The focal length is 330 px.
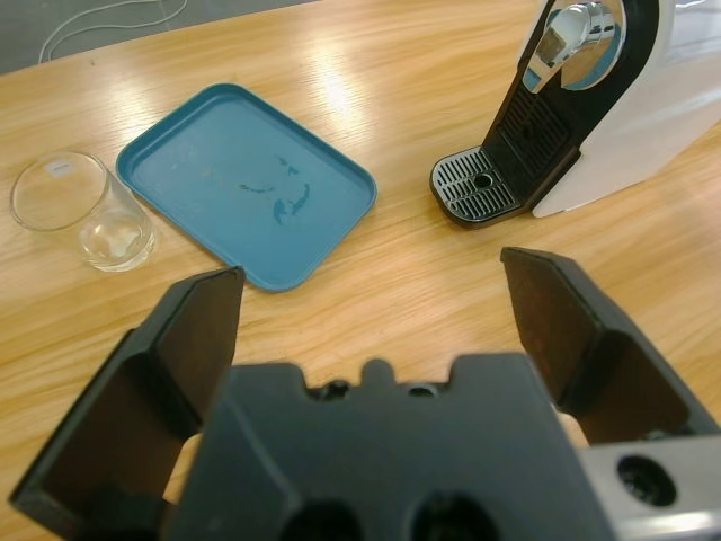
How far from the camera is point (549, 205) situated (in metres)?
0.343

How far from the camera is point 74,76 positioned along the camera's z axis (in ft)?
1.264

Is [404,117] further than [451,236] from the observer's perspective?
Yes

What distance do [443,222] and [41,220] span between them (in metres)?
0.354

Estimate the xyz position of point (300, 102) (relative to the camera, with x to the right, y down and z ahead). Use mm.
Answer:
(-81, -226, 398)

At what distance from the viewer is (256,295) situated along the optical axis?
0.316 metres

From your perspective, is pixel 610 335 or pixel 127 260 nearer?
pixel 610 335

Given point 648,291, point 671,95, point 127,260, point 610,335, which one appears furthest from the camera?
point 648,291

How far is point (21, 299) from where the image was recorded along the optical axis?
11.65 inches

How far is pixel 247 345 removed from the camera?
30.0 centimetres

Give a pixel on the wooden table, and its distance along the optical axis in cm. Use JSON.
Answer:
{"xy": [372, 68], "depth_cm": 42.6}

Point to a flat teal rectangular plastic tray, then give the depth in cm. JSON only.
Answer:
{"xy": [242, 182], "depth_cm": 35.3}

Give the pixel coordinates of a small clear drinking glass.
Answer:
(82,210)

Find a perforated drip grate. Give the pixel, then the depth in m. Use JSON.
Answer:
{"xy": [475, 186], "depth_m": 0.348}

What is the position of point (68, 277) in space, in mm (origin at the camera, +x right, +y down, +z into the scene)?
(-278, -13, 306)

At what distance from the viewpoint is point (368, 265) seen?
1.099 feet

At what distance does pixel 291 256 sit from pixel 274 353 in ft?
0.313

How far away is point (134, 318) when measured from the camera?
0.980 ft

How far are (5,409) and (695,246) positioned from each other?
699 mm

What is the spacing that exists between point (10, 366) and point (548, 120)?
500 millimetres

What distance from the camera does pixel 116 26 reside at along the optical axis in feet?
4.710
